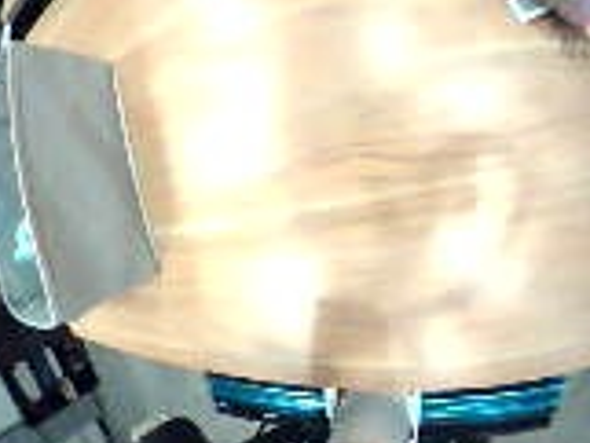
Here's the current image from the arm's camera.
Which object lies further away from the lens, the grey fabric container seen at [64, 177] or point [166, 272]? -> point [166, 272]
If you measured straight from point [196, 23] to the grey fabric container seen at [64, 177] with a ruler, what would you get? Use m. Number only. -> 0.233
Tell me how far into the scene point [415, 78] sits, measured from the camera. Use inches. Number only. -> 8.6
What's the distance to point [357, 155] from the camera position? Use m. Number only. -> 0.246
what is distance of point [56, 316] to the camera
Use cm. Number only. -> 19.5
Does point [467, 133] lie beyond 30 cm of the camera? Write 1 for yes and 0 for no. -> 0
